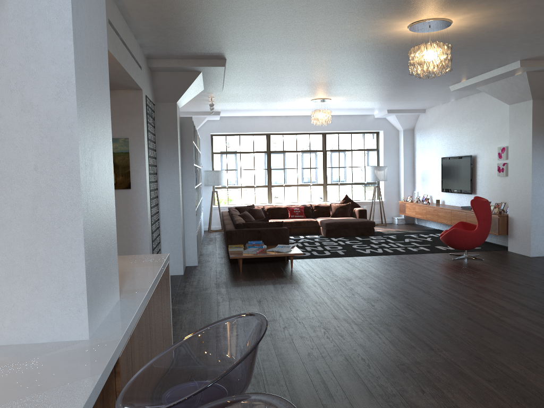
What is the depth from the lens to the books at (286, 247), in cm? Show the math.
Edges: (276, 246), (294, 247)
Physical size parallel to the image plane ~ 29.8 cm
Size in pixels = sqrt((294 - 276)**2 + (247 - 246)**2) = 18 px
Focal length ~ 470 px
Depth = focal length * physical size / size in pixels = 470 * 29.8 / 18 = 778.1 cm
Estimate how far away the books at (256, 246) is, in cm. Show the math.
Edges: (245, 246), (266, 246)
Physical size parallel to the image plane ~ 35.1 cm
Size in pixels = 266 - 245 = 21 px
Depth = focal length * physical size / size in pixels = 470 * 35.1 / 21 = 785.6 cm
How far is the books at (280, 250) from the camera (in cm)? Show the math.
Edges: (267, 249), (291, 251)
Physical size parallel to the image plane ~ 38.2 cm
Size in pixels = sqrt((291 - 267)**2 + (251 - 249)**2) = 24 px
Depth = focal length * physical size / size in pixels = 470 * 38.2 / 24 = 748.1 cm
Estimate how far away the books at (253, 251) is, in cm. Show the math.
Edges: (243, 251), (264, 251)
Physical size parallel to the image plane ~ 33.4 cm
Size in pixels = 264 - 243 = 21 px
Depth = focal length * physical size / size in pixels = 470 * 33.4 / 21 = 747.5 cm
